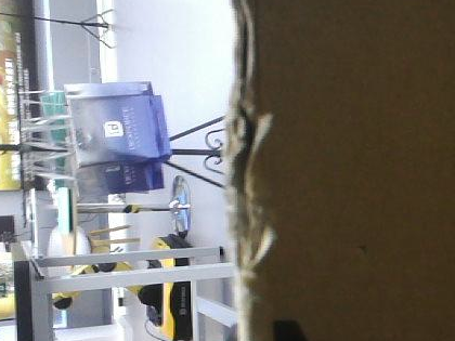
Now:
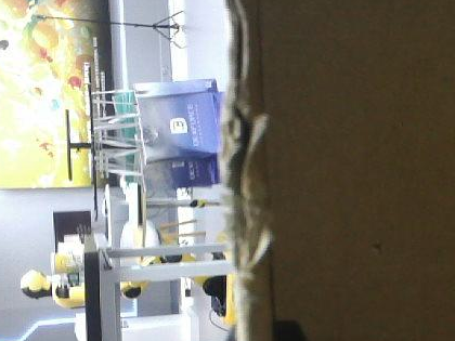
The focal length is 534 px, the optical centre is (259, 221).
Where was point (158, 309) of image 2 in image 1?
[89, 319]
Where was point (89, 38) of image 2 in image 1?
[11, 33]
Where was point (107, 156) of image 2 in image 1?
[35, 159]
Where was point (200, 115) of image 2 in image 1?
[136, 118]
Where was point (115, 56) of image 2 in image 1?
[39, 54]
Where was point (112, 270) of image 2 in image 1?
[44, 279]
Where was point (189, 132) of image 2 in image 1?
[124, 135]
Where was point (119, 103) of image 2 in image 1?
[47, 103]
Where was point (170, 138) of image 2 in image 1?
[105, 141]
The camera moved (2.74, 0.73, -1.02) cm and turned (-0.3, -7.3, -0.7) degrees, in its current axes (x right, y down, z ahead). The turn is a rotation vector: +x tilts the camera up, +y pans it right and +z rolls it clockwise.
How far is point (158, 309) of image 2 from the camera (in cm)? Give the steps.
In image 1: (89, 319)
Lens distortion: small
Without the rotation = (89, 319) rotated by (0.3, 7.3, 0.7) degrees = (160, 311)
Disparity in x = 160 - 158 = 2 px, too small to triangulate
Depth by eye ~ 473.6 cm
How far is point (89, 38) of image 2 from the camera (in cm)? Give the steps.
In image 1: (11, 33)
Lens distortion: small
Without the rotation = (11, 33) rotated by (0.3, 7.3, 0.7) degrees = (91, 37)
Disparity in x = 91 - 89 = 2 px, too small to triangulate
Depth by eye ~ 419.9 cm
